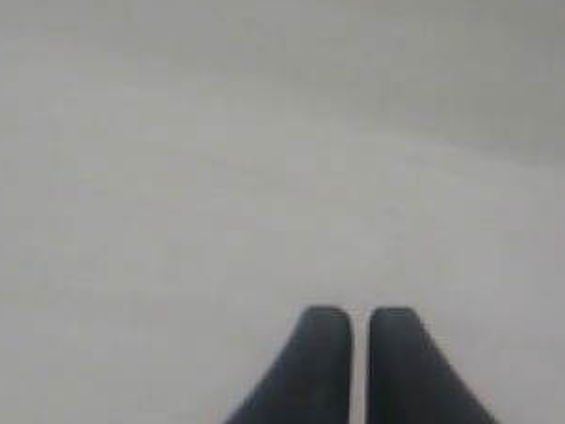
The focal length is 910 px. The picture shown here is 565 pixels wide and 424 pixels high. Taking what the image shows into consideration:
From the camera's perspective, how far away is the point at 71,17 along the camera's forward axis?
1.754ft

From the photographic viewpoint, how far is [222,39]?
52.9 cm

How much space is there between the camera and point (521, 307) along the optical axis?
37.6 cm

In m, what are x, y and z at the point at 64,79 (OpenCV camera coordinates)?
(-0.112, -0.069, 0.483)

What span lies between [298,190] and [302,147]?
0.113ft

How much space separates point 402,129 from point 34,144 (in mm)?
181

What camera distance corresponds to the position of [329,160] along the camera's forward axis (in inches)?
17.57

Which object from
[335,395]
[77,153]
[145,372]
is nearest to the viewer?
[335,395]

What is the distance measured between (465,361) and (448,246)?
67 millimetres

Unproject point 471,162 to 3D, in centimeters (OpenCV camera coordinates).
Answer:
(9.5, -2.5, 45.5)

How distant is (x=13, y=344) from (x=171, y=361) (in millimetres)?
56

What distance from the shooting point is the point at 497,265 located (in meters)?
0.40

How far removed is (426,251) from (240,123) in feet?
0.41

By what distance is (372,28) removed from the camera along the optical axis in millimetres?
559

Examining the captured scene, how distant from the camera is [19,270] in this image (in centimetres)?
37.2

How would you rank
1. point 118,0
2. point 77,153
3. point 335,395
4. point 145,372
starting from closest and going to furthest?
point 335,395, point 145,372, point 77,153, point 118,0

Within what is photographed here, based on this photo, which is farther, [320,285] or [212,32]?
[212,32]

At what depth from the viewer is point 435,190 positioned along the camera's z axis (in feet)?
1.43

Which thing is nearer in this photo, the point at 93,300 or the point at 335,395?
the point at 335,395

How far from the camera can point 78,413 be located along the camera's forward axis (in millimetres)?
322

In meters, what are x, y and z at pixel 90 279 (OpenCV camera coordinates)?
(-0.075, 0.026, 0.372)

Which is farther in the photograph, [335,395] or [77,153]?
[77,153]

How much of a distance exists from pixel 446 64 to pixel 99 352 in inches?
11.21
